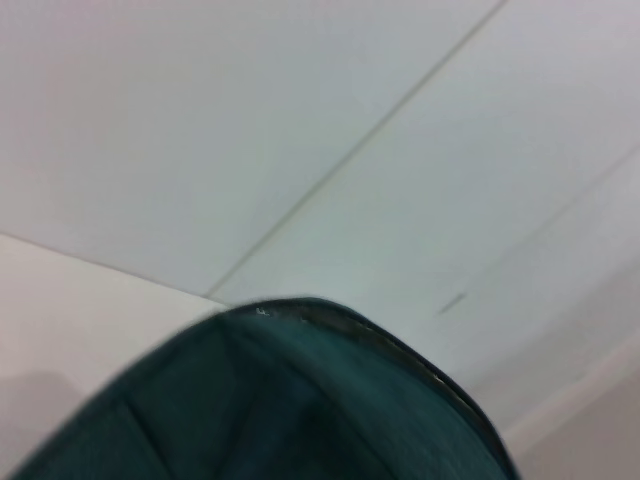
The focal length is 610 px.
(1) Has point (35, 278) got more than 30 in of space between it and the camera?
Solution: No.
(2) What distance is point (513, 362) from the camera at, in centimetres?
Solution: About 111.2 cm.
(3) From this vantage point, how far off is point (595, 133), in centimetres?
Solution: About 68.2 cm.
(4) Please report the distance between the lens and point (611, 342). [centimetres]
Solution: About 127.5 cm.
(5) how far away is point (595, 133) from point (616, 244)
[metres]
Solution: About 0.319 m.
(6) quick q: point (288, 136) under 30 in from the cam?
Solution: Yes.
